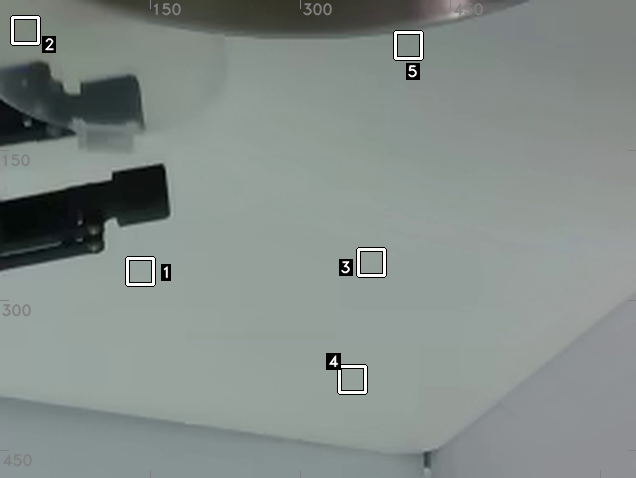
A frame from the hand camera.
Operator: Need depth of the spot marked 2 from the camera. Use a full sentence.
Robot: Along the camera's viewing axis, the spot marked 2 is 20.7 inches out.
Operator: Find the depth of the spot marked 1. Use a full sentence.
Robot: The range from the camera to the spot marked 1 is 26.8 inches.
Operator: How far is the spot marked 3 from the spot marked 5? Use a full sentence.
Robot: The distance from the spot marked 3 to the spot marked 5 is 6.4 inches.
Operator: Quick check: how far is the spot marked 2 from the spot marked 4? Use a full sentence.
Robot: The spot marked 2 and the spot marked 4 are 12.6 inches apart.
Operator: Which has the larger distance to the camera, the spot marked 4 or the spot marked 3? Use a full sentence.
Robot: Ranking the spot marked 4 and the spot marked 3 by depth, the farther comes out as the spot marked 4.
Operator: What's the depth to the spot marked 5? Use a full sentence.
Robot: The estimated depth of the spot marked 5 from the camera is 20.9 inches.
